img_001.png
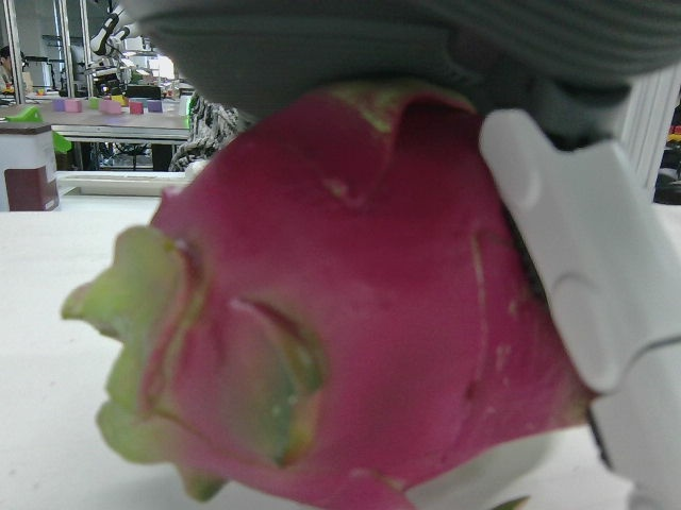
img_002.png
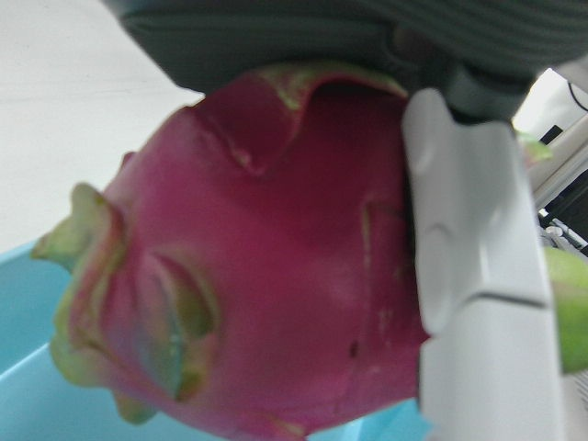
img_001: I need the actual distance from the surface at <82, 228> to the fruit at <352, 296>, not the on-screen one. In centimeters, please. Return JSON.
{"result_cm": 39.0}

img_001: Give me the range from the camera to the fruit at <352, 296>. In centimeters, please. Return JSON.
{"result_cm": 7.5}

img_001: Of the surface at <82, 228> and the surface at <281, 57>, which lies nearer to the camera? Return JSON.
{"result": "surface at <281, 57>"}

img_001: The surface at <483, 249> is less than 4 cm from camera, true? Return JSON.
{"result": false}

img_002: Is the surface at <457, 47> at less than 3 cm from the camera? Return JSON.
{"result": false}

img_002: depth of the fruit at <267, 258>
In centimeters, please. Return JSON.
{"result_cm": 7.6}

